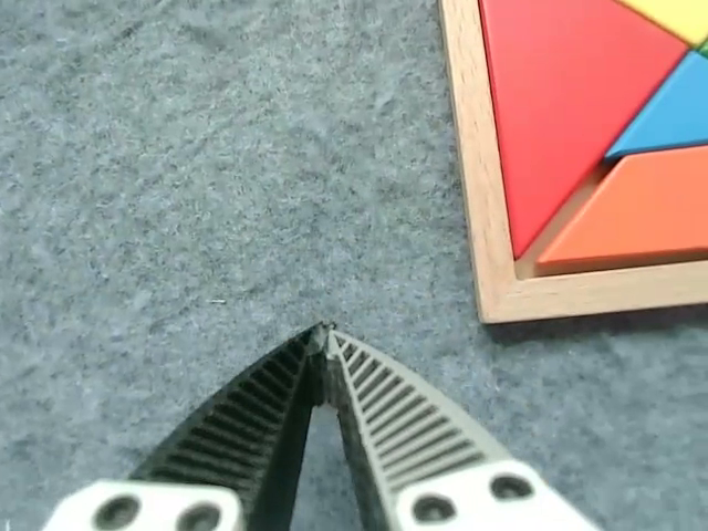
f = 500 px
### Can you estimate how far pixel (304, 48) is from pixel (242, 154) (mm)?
37 mm

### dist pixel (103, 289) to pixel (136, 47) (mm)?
About 77 mm apart.

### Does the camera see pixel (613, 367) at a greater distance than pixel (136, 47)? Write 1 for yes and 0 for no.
0

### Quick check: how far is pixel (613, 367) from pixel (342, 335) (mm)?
Somewhere around 69 mm.

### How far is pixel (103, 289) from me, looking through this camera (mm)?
Close to 151 mm.

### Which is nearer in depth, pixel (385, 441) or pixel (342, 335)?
That's pixel (385, 441).

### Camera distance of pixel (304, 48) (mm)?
150 mm.

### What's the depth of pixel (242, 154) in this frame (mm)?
Pixel (242, 154) sits about 149 mm away.

